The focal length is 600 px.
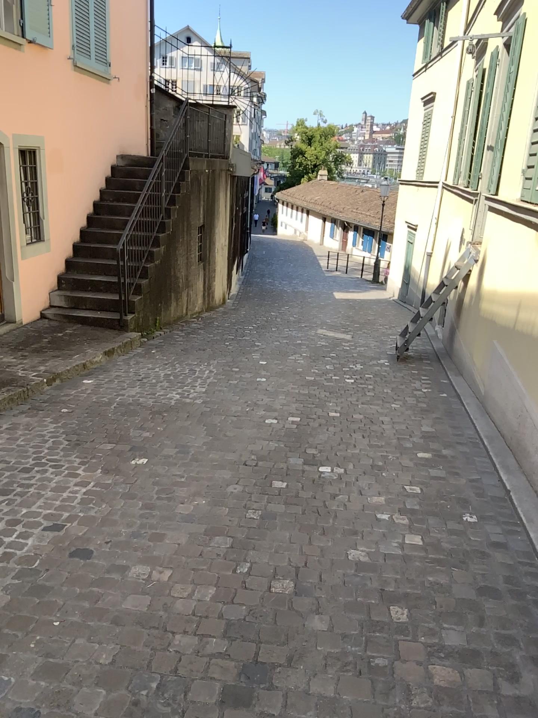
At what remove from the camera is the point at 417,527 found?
299 centimetres

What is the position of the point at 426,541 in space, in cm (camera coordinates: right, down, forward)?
(74, 88, 285)

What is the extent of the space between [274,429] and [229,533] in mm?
1607

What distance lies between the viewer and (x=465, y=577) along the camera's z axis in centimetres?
255

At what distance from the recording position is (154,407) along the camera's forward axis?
191 inches

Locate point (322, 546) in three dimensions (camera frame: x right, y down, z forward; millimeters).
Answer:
(241, 878, 2762)

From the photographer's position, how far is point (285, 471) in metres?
3.64

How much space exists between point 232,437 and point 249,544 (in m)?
1.49

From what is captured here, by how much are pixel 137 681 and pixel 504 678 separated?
119 cm

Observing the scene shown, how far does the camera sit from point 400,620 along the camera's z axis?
224cm

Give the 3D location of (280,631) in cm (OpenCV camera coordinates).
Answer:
(4, 99, 216)

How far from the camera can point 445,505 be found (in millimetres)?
3260

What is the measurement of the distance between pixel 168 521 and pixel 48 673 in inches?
42.2

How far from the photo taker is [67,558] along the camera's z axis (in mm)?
2594

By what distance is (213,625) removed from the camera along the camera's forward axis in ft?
7.15

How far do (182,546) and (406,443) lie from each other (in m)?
2.04

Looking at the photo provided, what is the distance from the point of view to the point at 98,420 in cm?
446

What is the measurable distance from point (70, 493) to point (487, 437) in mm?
2910
